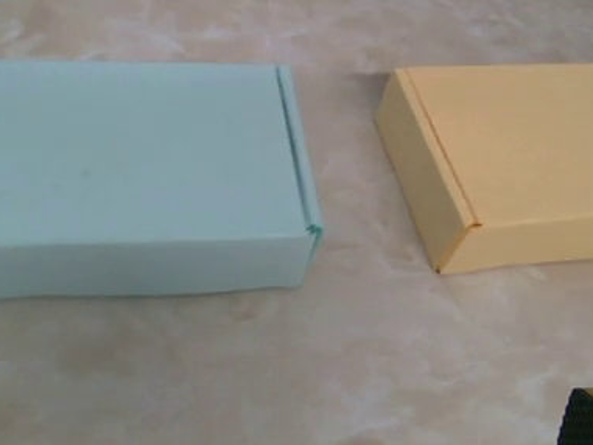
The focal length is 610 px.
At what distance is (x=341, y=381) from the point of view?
26.6cm

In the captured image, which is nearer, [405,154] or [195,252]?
[195,252]

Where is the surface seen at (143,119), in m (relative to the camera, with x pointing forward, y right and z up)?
(0.268, -0.068, 0.046)

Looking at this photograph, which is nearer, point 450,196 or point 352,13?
point 450,196

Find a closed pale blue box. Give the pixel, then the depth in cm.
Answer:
(123, 179), 24.9 cm

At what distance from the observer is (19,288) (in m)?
0.25

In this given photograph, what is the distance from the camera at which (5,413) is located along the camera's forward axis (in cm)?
23.0

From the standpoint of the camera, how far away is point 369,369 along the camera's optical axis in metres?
0.27

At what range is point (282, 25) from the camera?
38.9cm

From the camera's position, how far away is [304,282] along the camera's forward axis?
11.37 inches

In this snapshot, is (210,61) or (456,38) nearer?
(210,61)

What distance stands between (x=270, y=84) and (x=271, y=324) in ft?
0.38

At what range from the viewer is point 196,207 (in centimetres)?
24.8

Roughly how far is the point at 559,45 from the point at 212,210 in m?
0.31

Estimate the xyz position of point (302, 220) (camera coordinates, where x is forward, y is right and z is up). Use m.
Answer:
(0.255, 0.002, 0.001)

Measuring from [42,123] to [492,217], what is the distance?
20.1 centimetres

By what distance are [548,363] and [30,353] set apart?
229mm

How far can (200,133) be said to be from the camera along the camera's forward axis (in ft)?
0.89
